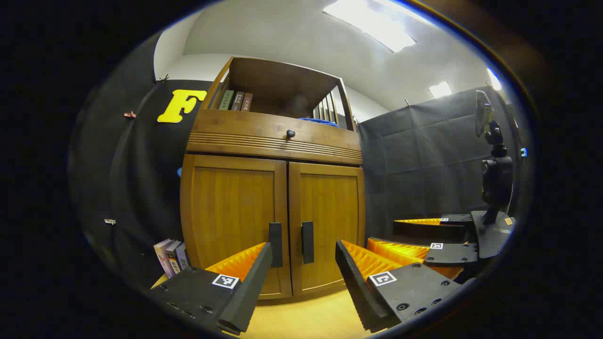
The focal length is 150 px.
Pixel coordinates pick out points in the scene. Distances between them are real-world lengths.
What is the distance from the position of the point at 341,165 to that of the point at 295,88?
0.62 meters

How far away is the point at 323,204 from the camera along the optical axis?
41.9cm

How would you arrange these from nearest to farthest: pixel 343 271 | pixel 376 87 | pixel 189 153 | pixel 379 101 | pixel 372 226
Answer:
pixel 343 271 → pixel 189 153 → pixel 372 226 → pixel 376 87 → pixel 379 101

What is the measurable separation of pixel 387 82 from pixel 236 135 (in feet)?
9.31

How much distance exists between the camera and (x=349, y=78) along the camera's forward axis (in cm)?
199.8

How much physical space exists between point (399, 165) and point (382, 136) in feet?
1.18

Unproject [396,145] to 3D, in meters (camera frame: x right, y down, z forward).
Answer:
(0.840, -0.251, 1.093)

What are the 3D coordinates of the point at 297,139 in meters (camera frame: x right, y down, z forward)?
(-0.008, -0.106, 0.433)

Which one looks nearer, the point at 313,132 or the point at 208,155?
the point at 208,155

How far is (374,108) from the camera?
2.37m

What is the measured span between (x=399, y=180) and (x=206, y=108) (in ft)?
4.35

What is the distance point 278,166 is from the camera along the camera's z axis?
395mm

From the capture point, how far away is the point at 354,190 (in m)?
0.47

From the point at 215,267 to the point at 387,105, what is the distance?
3.56m

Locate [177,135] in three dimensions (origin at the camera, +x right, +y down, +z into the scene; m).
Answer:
(-0.719, -0.237, 0.649)

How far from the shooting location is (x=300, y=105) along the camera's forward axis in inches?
36.26

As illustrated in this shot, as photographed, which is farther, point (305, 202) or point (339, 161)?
point (339, 161)

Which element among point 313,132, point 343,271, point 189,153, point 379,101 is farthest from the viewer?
point 379,101

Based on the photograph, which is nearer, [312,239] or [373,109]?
[312,239]

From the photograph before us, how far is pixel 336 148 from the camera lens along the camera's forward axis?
1.567ft

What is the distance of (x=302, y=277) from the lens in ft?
1.11

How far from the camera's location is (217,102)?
52.6 cm

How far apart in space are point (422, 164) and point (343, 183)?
0.92 metres
